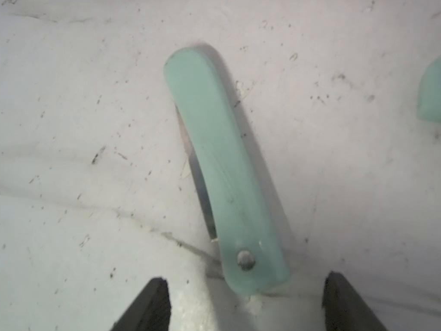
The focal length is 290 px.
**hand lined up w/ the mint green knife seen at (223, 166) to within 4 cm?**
yes

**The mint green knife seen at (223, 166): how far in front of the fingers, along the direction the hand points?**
Projected onto the approach axis, the distance from the fingertips to the mint green knife seen at (223, 166) comes to 1.3 in.

